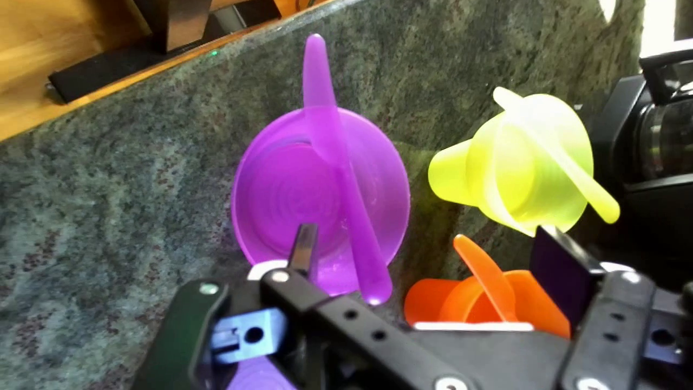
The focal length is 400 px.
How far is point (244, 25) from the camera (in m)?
1.151
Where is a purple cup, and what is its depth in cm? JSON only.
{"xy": [285, 194], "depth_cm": 27.9}
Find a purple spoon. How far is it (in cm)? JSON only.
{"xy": [326, 131], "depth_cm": 24.0}
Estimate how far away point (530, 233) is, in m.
0.321
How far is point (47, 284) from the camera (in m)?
0.293
